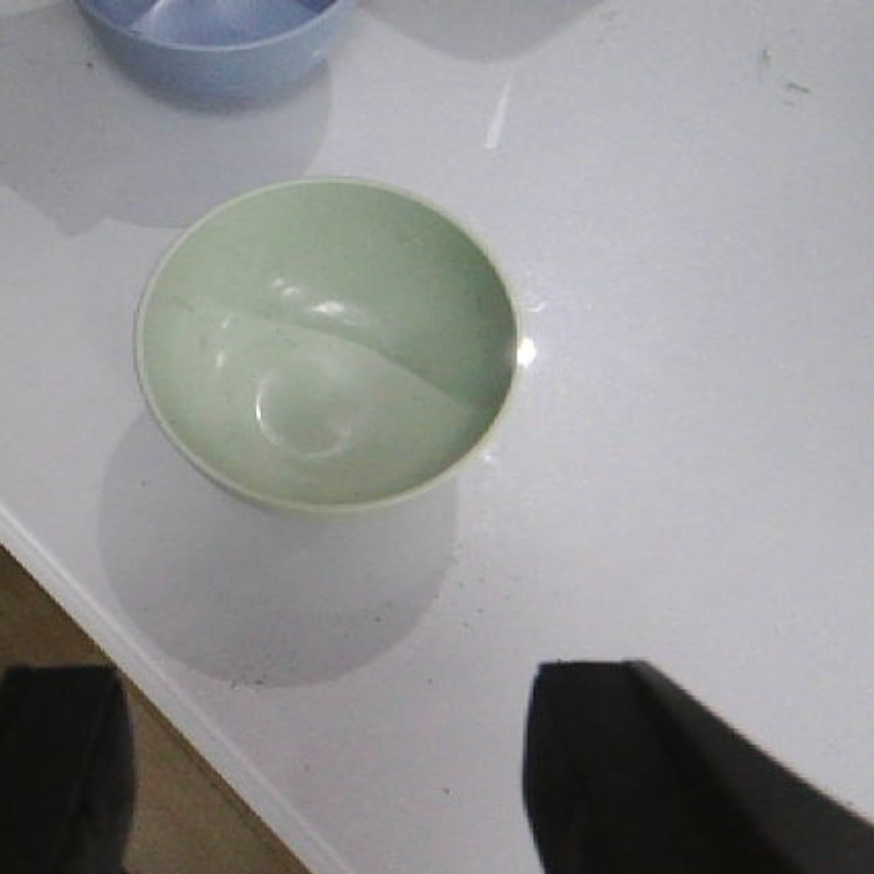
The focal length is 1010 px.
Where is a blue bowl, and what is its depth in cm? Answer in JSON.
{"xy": [204, 50], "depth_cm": 40.3}
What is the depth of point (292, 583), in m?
0.374
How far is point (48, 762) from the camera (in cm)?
9.4
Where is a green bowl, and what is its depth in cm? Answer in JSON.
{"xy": [327, 329], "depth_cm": 39.6}
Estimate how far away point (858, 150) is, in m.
0.462
